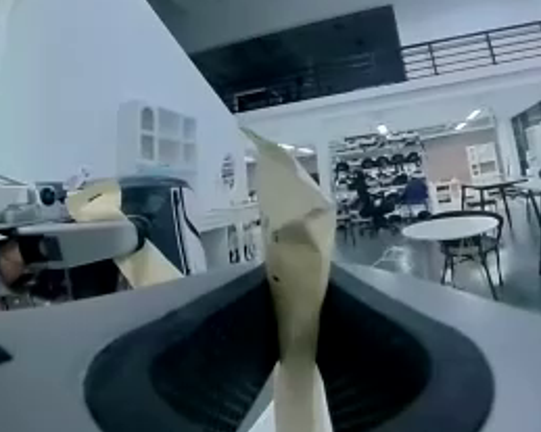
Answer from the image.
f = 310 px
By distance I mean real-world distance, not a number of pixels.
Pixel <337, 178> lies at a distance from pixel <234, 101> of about 11 ft.
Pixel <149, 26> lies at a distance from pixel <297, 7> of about 15 ft.
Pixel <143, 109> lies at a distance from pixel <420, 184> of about 17 ft.
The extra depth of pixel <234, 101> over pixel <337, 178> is 4 ft.
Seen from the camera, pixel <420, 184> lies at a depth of 19 ft.
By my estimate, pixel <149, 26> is 10 ft from the camera.
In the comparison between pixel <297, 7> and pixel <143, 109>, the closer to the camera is pixel <143, 109>.
